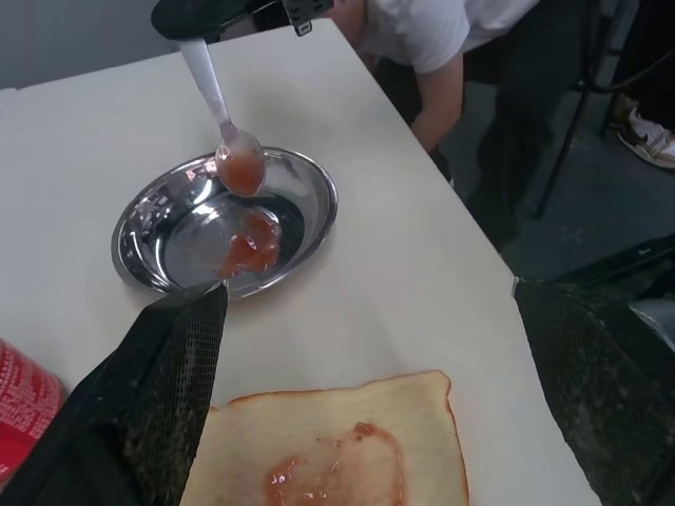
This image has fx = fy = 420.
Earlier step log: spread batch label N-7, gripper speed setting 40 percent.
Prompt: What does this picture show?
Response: A spoon with red spread on it is held over a shiny metal bowl on a white table, with a slice of bread partly covered in the spread nearby.

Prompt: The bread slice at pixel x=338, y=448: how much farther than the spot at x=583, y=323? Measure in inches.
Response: 3.7 inches.

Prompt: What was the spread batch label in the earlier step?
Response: The spread batch label was N-7.

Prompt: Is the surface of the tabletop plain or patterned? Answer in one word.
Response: Plain

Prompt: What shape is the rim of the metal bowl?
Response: Round, seen as an oval

